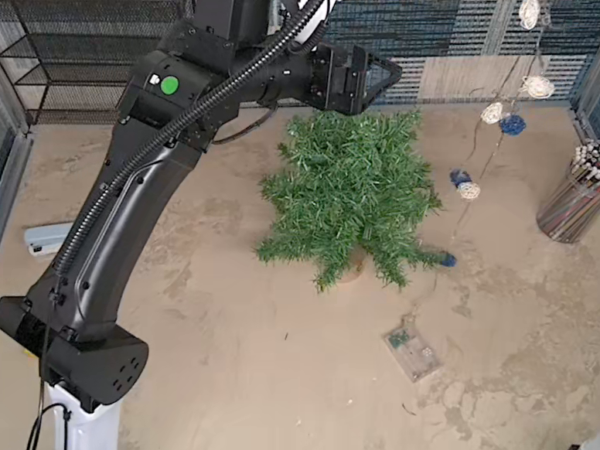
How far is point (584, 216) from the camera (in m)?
0.97
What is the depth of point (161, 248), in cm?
102.8
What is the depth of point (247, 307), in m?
0.95
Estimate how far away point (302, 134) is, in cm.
77.7
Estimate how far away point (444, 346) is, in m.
0.91
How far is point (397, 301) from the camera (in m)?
0.95
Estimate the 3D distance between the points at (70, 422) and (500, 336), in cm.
65.5
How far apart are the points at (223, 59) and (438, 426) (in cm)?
63.5
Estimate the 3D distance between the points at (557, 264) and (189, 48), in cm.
77.9
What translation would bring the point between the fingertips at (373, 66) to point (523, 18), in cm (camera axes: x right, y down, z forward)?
17.8, -6.1, 2.9
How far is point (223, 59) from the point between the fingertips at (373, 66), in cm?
21.4
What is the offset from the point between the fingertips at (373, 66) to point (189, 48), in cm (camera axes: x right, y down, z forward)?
-18.2, 0.8, -13.6
